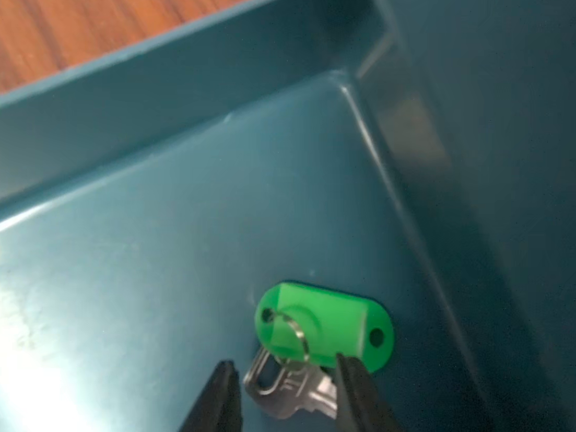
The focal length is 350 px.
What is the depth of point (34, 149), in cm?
8.6
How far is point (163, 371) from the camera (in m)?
0.118
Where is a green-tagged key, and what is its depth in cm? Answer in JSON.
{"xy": [314, 324], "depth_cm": 12.3}
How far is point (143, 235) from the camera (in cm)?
12.3
